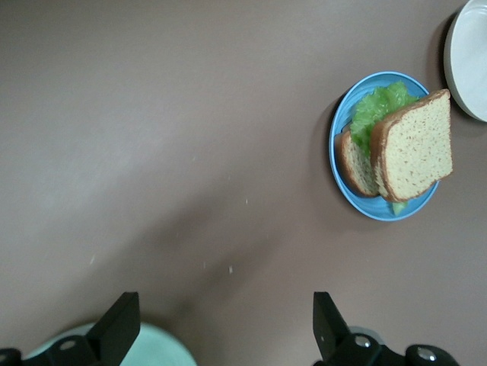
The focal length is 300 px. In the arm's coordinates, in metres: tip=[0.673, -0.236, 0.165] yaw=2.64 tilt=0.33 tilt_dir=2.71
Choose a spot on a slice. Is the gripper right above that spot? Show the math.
Slice: pixel (412, 140)
Going straight down, the gripper lands at: (185, 233)
Error right in the image ~ 0.260 m
Error up in the image ~ 0.099 m
Image right, in the arm's axes = (cos(yaw), sin(yaw)) = (cos(2.64), sin(2.64)) = (-0.877, 0.481)
Image up, in the arm's axes = (-sin(yaw), cos(yaw)) = (-0.481, -0.877)
Move = error right * image right + error up * image up = 0.260 * (-0.877, 0.481) + 0.099 * (-0.481, -0.877) = (-0.276, 0.038) m
Goal = tip + move = (0.673, -0.236) + (-0.276, 0.038) = (0.397, -0.198) m
Length of the move = sqrt((-0.276)**2 + 0.038**2) = 0.279 m
Lined up (within 0.02 m)? 0.279 >= 0.02, so no
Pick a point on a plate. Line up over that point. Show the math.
Plate: pixel (376, 207)
Going straight down, the gripper lands at: (185, 233)
Error right in the image ~ 0.259 m
Error up in the image ~ 0.013 m
Image right, in the arm's axes = (cos(yaw), sin(yaw)) = (cos(2.64), sin(2.64)) = (-0.877, 0.481)
Image up, in the arm's axes = (-sin(yaw), cos(yaw)) = (-0.481, -0.877)
Move = error right * image right + error up * image up = 0.259 * (-0.877, 0.481) + 0.013 * (-0.481, -0.877) = (-0.233, 0.113) m
Goal = tip + move = (0.673, -0.236) + (-0.233, 0.113) = (0.440, -0.123) m
Length of the move = sqrt((-0.233)**2 + 0.113**2) = 0.259 m
Already lined up (within 0.02 m)? 0.259 >= 0.02, so no
